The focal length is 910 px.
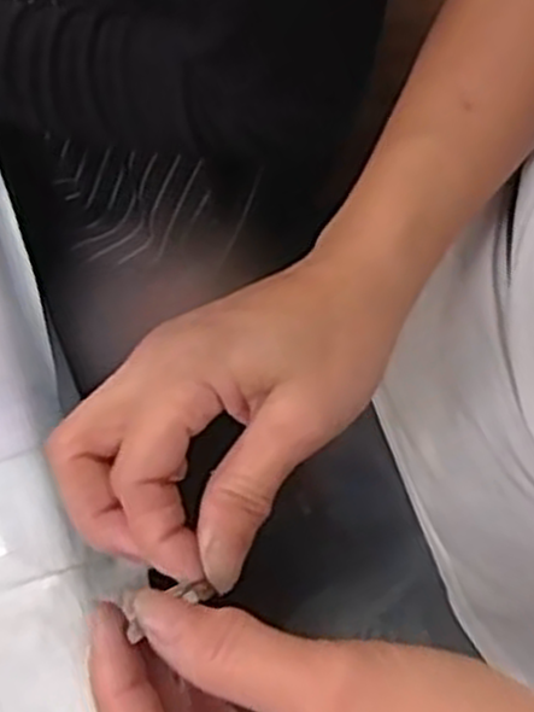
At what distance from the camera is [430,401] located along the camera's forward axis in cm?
40.1

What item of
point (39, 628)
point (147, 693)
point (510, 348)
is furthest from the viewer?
point (39, 628)

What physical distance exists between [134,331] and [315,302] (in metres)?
0.276

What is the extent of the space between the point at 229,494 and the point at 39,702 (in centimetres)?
20.3

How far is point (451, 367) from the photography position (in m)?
0.390

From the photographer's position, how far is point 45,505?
46.6cm

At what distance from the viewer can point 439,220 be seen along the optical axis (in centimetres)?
30.9

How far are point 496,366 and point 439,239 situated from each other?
3.19 inches

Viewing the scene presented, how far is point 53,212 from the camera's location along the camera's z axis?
0.560m

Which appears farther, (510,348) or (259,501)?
(510,348)

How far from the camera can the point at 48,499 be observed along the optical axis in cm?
46.7

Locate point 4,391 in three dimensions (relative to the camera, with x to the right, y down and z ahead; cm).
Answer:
(-13.3, 1.5, 47.9)

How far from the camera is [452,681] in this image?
0.237m

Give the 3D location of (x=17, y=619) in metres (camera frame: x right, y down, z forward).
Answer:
(-0.113, 0.116, 0.450)

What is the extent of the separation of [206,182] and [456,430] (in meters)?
0.206

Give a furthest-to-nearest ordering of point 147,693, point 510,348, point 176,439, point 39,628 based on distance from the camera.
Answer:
point 39,628
point 510,348
point 176,439
point 147,693

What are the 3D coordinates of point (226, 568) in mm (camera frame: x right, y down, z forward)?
(-12, 61, 290)

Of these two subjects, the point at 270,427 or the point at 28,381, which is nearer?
the point at 270,427

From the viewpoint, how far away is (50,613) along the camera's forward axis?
0.447m

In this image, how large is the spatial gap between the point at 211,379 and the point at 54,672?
219 mm

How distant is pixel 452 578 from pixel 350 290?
19.9 cm

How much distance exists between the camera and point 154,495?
28.7cm

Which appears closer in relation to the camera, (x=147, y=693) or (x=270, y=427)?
(x=147, y=693)
